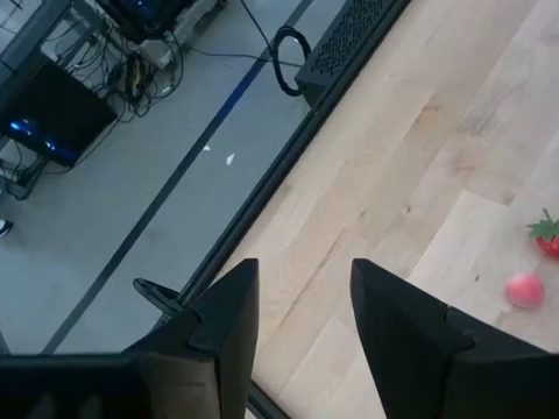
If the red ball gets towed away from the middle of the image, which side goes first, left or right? right
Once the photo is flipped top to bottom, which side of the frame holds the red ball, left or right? right
